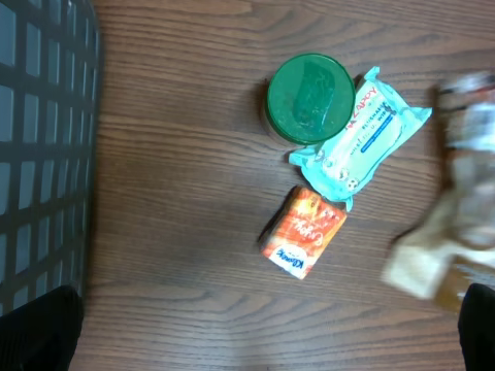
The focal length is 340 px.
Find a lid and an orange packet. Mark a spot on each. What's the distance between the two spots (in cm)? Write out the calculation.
Lid: at (312, 87), depth ≈ 24.0 cm
Orange packet: at (310, 222), depth ≈ 30.9 cm
Gap across the image ≈ 10.4 cm
Depth gap = 30.9 - 24.0 = 6.9 cm
Distance = √(gap across the image² + depth gap²) = √(10.4² + 6.9²) = 12.5 cm
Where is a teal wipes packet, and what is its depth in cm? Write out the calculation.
Position in the image: (339, 161)
Opposite edges: (314, 189), (396, 92)
Apparent size = √((396 - 314)² + (189 - 92)²) = 127 px
Physical size ≈ 11.7 cm
Distance from the camera = focal length × physical size / apparent size = 340 × 11.7 / 127 = 31.3 cm
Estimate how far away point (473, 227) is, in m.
0.313
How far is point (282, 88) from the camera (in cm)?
24.2
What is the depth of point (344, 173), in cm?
30.9
